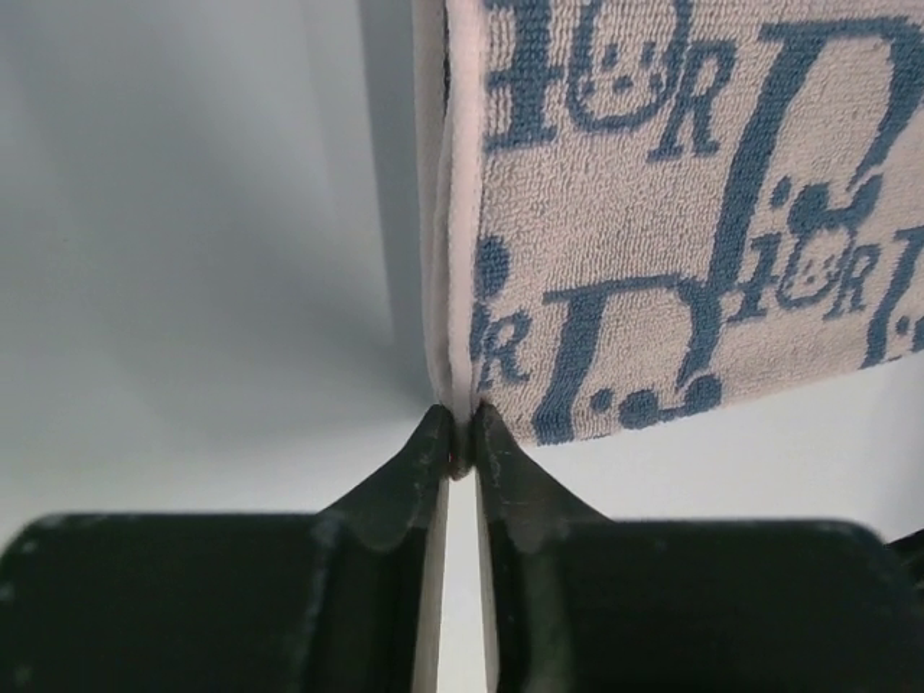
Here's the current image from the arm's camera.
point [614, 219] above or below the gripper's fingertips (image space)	above
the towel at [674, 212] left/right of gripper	right
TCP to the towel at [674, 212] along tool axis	0.025m
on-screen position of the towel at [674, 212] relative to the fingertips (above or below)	above
